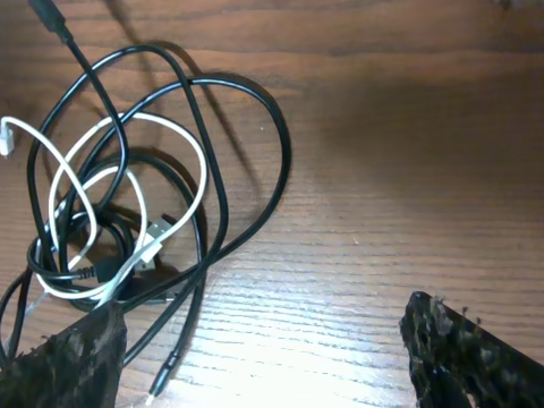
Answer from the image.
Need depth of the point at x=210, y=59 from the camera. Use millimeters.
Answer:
Its depth is about 217 millimeters.
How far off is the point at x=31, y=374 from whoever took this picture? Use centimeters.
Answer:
It's 6.5 centimeters away.
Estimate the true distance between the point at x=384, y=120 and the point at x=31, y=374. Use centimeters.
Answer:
It comes to 18.4 centimeters.
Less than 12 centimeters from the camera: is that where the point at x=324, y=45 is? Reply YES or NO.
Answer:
NO
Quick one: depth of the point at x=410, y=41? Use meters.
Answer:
0.195 meters or so.
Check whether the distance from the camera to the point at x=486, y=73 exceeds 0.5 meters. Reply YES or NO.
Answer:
NO
